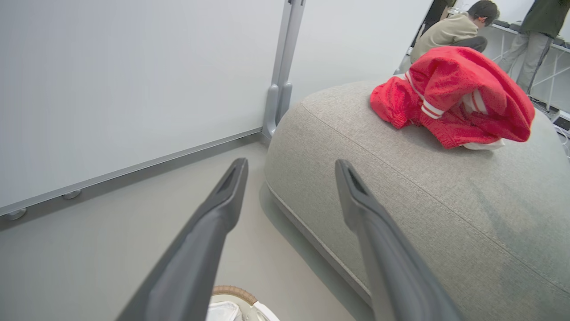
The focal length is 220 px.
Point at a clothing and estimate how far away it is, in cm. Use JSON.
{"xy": [454, 95], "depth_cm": 28.4}
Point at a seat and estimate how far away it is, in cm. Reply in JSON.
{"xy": [401, 201], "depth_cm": 30.8}
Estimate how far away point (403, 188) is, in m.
0.310
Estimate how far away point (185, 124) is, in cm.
56.0
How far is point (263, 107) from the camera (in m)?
0.727
